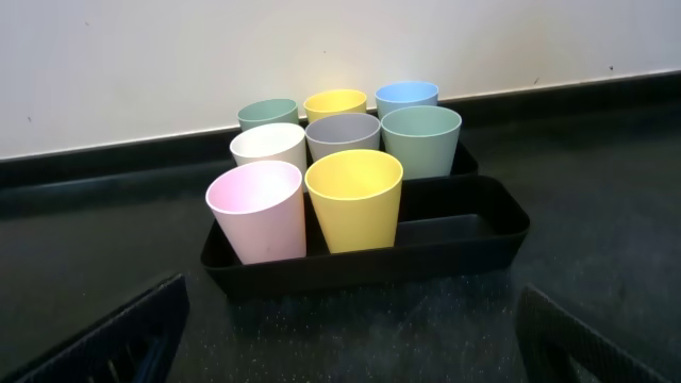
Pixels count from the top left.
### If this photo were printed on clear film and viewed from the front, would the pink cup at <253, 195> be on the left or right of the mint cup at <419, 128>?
left

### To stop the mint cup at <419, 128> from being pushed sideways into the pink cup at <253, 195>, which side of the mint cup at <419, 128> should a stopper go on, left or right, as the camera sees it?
left

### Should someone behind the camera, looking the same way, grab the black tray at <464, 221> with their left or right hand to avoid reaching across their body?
right

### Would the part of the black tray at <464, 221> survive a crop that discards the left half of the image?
yes

